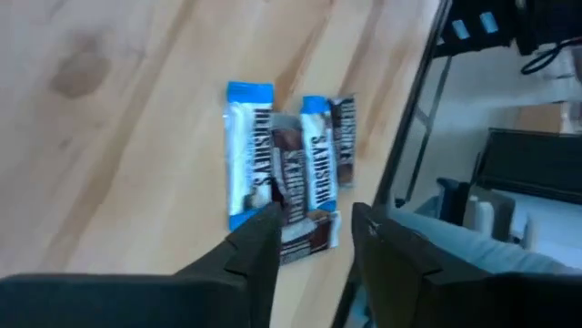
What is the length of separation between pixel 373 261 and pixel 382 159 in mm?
227

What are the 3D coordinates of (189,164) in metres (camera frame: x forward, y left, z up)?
(0.176, 0.062, 0.001)

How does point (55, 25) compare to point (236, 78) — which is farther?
point (236, 78)

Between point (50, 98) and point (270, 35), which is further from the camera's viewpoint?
point (270, 35)

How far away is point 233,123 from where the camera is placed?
7.27 inches

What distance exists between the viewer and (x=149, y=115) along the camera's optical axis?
0.523 feet

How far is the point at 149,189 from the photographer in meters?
0.163

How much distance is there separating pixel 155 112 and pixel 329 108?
127 mm

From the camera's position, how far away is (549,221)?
2115 mm

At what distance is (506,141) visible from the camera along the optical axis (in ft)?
8.219

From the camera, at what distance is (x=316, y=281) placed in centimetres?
25.4

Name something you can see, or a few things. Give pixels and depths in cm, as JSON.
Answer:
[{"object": "blue-and-white wrapped bar", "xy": [249, 149], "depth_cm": 19.1}]

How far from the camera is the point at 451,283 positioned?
54mm

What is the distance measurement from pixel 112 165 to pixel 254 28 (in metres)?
0.121

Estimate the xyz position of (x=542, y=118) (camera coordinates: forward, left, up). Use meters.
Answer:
(2.739, -2.349, 0.447)

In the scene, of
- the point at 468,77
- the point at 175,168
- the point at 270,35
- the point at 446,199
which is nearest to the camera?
the point at 175,168

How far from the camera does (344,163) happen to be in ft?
0.822

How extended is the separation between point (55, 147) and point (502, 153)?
2990 mm
